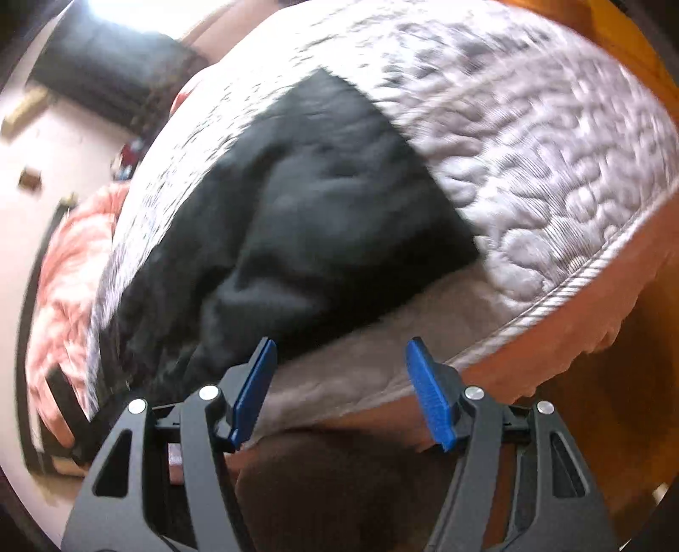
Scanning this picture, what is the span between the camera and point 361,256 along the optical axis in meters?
0.126

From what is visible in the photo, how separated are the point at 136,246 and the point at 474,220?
0.619 m

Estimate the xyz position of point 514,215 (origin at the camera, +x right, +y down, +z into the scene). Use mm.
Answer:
(84, -30, 103)

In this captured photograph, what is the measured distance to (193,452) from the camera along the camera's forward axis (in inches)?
1.84

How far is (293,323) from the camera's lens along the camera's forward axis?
144 millimetres

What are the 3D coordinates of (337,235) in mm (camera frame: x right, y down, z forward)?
(-1, -22, 131)

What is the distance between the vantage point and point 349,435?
133 mm

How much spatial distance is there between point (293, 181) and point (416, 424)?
0.161 meters

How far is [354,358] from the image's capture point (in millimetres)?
132

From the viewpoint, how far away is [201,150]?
332 mm

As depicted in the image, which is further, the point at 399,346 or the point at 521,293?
the point at 399,346

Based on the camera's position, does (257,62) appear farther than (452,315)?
Yes

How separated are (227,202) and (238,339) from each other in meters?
0.113

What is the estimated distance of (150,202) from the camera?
0.466 metres

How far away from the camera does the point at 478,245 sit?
111mm

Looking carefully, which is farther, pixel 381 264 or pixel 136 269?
pixel 136 269

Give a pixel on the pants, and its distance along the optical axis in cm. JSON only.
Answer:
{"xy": [305, 204], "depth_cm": 14.6}

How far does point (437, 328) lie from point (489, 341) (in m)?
0.026
